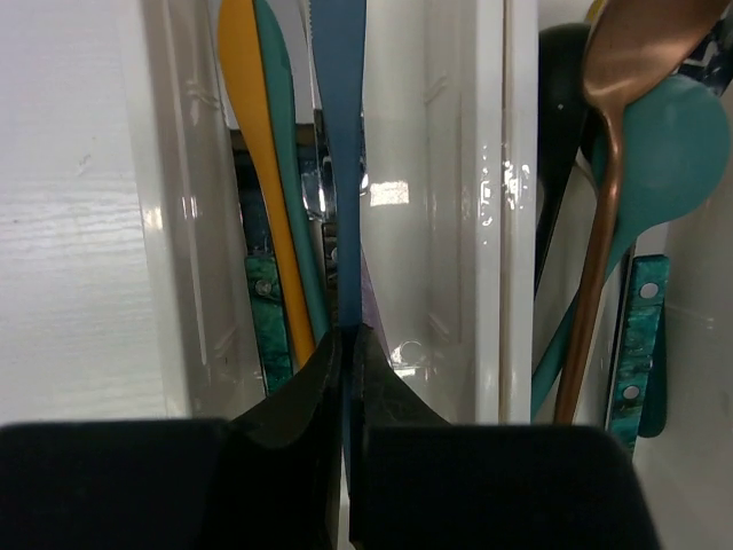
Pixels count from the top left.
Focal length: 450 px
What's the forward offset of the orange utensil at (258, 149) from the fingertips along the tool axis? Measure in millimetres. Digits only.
56
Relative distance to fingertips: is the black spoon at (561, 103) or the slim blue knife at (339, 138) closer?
slim blue knife
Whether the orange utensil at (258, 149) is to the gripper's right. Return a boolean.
False
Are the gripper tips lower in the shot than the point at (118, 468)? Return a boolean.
False
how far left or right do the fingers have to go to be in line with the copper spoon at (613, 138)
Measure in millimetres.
78 right
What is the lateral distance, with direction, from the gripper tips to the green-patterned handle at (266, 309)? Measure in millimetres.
34 left
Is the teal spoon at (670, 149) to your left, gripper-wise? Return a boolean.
False
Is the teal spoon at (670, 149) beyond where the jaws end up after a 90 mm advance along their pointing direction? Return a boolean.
False
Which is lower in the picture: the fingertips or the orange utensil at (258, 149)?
The fingertips
